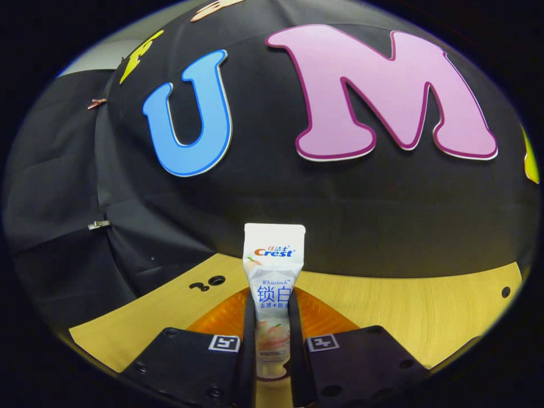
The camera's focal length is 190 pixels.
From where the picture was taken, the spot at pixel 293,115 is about 0.27 metres away.
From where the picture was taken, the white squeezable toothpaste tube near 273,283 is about 0.12 metres away.
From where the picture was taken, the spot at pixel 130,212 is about 0.59 metres away.
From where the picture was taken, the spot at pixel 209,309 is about 0.35 metres away.
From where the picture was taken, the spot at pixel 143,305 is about 0.34 metres away.
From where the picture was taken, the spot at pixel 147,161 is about 0.50 metres away.
